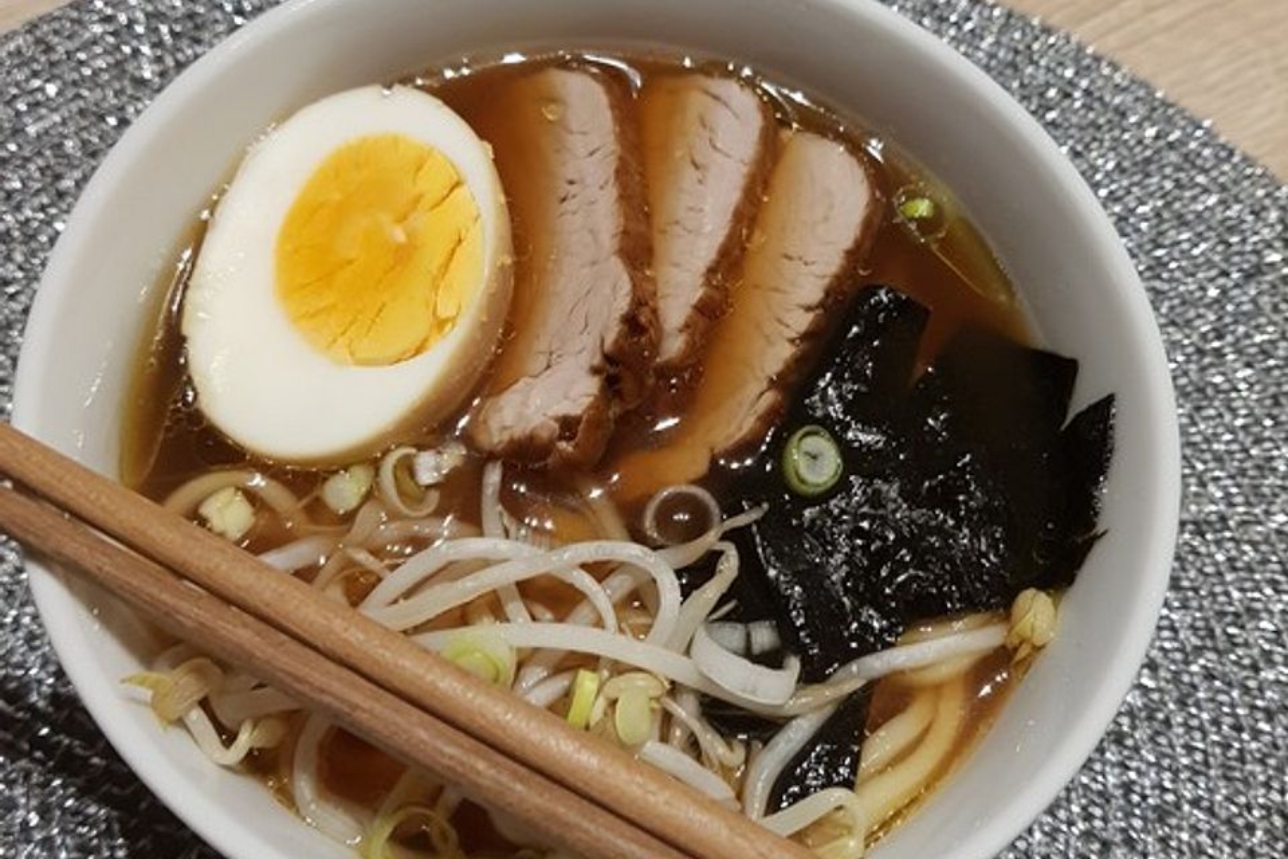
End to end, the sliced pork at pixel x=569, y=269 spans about 0.057 m.
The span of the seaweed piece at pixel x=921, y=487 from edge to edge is 0.058 m.
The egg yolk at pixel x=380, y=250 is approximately 0.029 m in width.
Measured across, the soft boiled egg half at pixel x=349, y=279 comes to 0.044 m.
